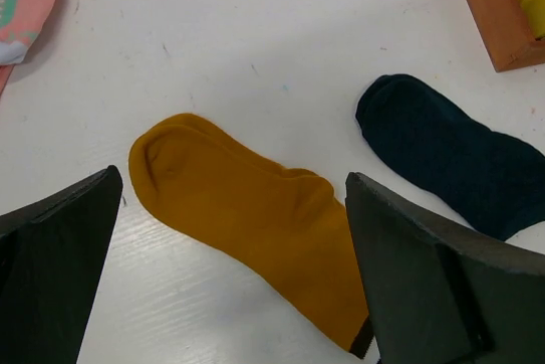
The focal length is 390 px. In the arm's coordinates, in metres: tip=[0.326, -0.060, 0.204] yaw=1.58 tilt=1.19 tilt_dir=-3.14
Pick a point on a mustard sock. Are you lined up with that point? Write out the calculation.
Mustard sock: at (272, 215)
Going straight down, the gripper lands at: (240, 221)
Gap right in the picture ≈ 0.027 m
Gap up in the picture ≈ 0.005 m
Picture right, in the arm's axes = (cos(yaw), sin(yaw)) = (cos(1.58), sin(1.58)) = (-0.009, 1.000)
Picture up, in the arm's axes = (-sin(yaw), cos(yaw)) = (-1.000, -0.009)
Move = gap right · picture right + gap up · picture up = 0.027 · (-0.009, 1.000) + 0.005 · (-1.000, -0.009) = (-0.005, 0.027) m
New position = tip + move = (0.326, -0.060) + (-0.005, 0.027) = (0.321, -0.033) m
Distance to move = √((-0.005)² + 0.027²) = 0.027 m
Lined up (within 0.02 m)? 0.027 ≥ 0.02, so no
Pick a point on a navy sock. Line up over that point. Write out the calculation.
Navy sock: at (495, 179)
Going straight down, the gripper lands at: (240, 221)
Gap right in the picture ≈ 0.218 m
Gap up in the picture ≈ 0.036 m
Picture right, in the arm's axes = (cos(yaw), sin(yaw)) = (cos(1.58), sin(1.58)) = (-0.009, 1.000)
Picture up, in the arm's axes = (-sin(yaw), cos(yaw)) = (-1.000, -0.009)
Move = gap right · picture right + gap up · picture up = 0.218 · (-0.009, 1.000) + 0.036 · (-1.000, -0.009) = (-0.038, 0.218) m
New position = tip + move = (0.326, -0.060) + (-0.038, 0.218) = (0.288, 0.158) m
Distance to move = √((-0.038)² + 0.218²) = 0.221 m
Already lined up (within 0.02 m)? 0.221 ≥ 0.02, so no
